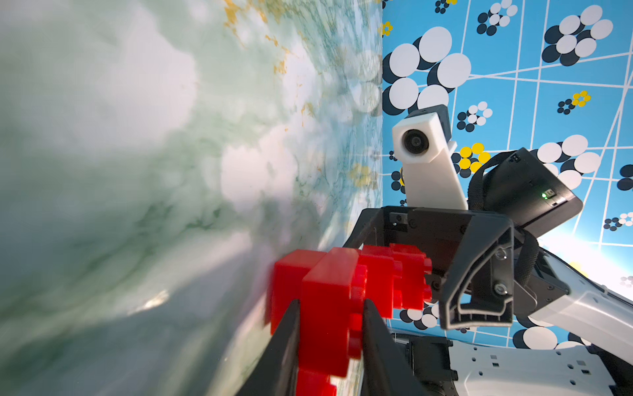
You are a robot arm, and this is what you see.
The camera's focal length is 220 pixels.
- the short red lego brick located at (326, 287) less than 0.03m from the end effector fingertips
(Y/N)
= Y
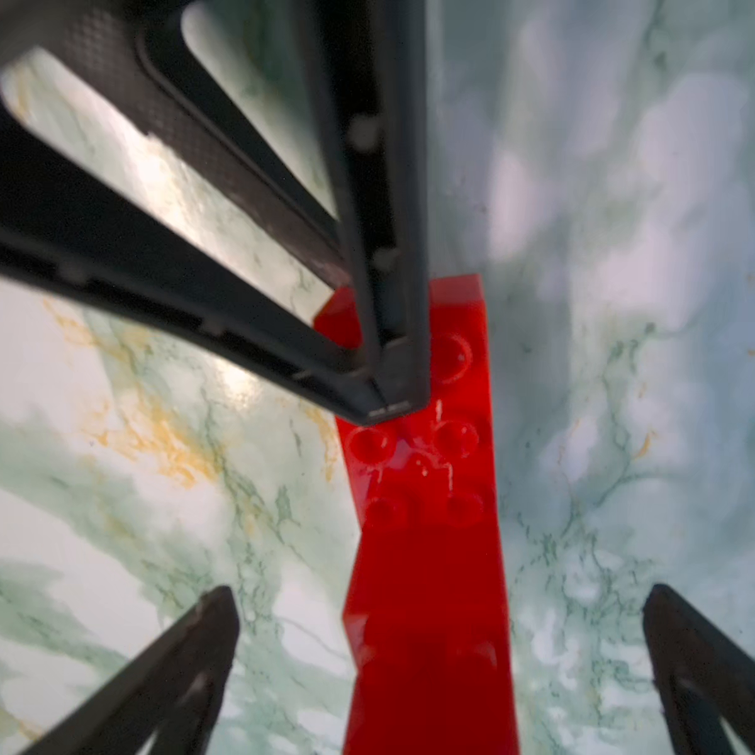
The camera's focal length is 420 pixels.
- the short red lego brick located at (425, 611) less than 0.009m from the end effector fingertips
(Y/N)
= N
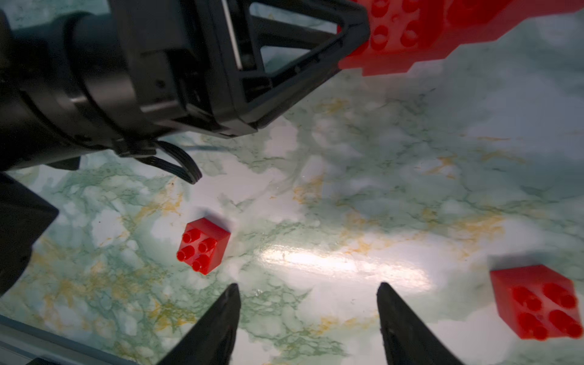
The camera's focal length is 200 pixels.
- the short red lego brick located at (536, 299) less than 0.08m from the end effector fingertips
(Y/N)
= N
